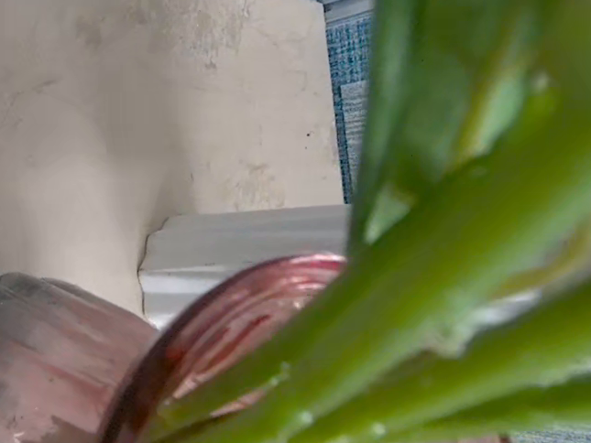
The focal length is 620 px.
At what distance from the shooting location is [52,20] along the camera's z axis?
0.327 metres

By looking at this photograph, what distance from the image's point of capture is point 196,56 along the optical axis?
45.8 centimetres

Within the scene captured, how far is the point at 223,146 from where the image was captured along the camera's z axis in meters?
0.483

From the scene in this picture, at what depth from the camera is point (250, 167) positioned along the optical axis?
51.8 centimetres

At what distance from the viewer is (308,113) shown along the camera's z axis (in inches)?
24.70

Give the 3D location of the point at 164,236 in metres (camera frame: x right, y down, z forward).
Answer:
(-0.084, 0.009, 0.387)

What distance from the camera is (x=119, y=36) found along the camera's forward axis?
0.379 metres

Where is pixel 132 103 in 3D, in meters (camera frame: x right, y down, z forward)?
(-0.106, -0.072, 0.387)

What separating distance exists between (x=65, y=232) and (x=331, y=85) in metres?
0.408

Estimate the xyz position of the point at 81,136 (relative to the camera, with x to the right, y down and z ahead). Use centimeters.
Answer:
(-12.6, -4.7, 34.3)

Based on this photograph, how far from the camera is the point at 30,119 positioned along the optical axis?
1.014 ft

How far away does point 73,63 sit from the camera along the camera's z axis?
1.117ft

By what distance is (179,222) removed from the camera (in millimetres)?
395
